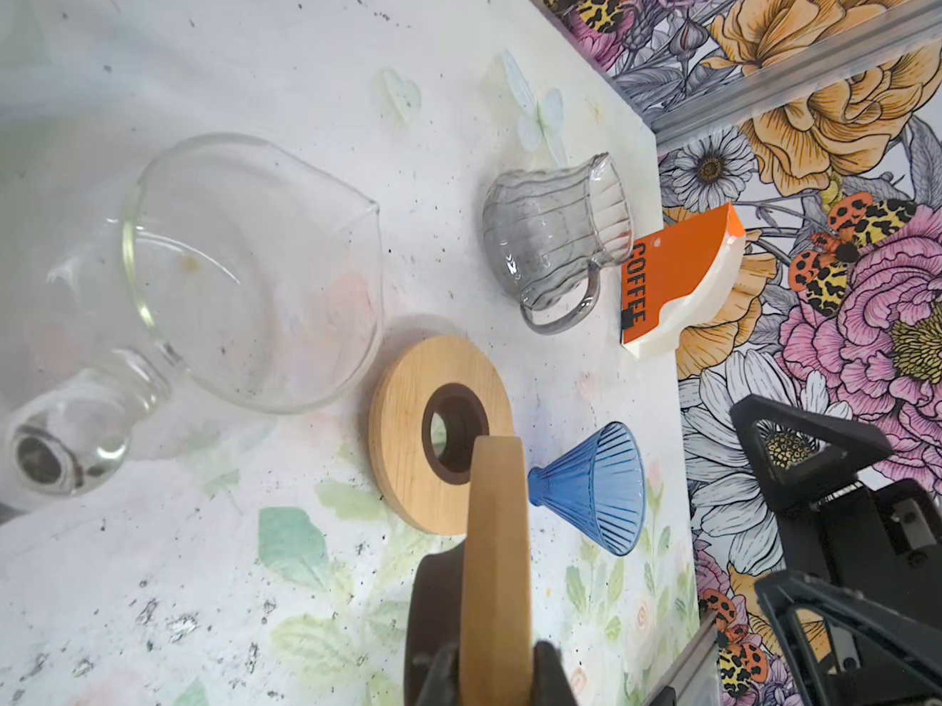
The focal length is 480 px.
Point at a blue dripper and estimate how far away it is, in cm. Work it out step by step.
Pixel: (587, 486)
Endpoints: (571, 450), (630, 551)
Span in the image = √((630 - 571)² + (551 - 450)²) = 117 px
Actual span ≈ 9.0 cm
Distance from the camera = focal length × actual span / span in the image = 480 × 9.0 / 117 = 36.9 cm
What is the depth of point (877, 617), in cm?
16.6
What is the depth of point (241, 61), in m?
0.250
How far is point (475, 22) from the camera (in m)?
0.409
